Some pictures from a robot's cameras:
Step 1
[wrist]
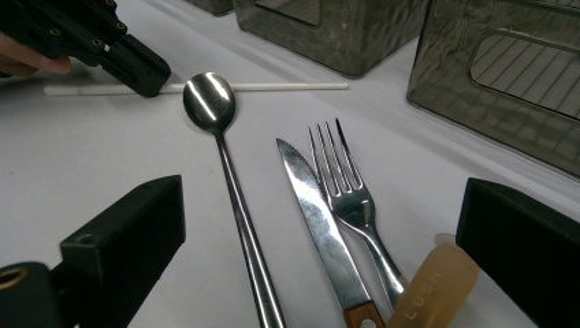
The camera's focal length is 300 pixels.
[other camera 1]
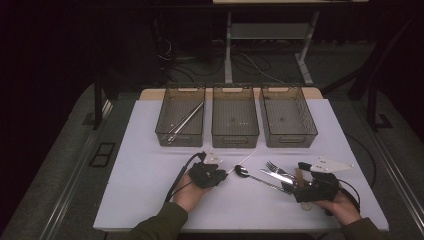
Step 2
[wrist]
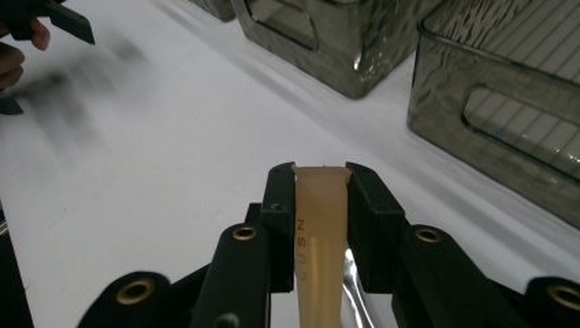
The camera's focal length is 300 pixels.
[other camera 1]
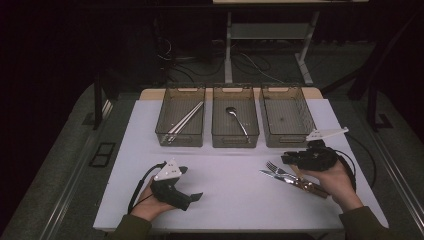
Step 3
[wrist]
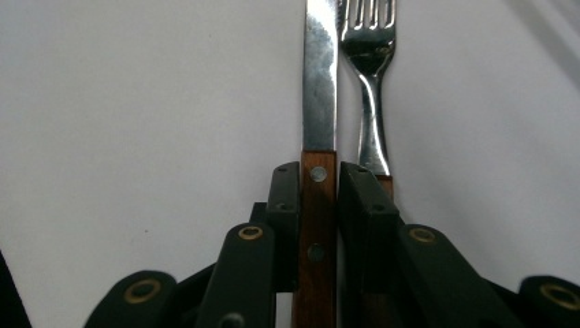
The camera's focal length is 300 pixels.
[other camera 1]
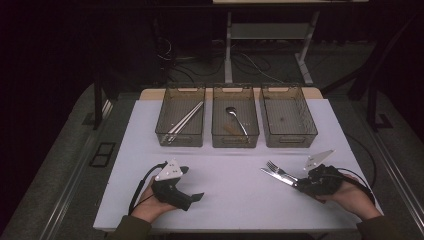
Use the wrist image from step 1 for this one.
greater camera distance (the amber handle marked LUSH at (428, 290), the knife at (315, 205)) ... knife
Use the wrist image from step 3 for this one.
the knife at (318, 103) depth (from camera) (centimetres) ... 11.8
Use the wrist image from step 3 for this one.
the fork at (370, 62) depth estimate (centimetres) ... 12.0
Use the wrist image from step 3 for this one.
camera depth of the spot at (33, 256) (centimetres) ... 11.3
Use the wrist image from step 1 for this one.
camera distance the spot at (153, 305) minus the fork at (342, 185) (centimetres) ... -3.3
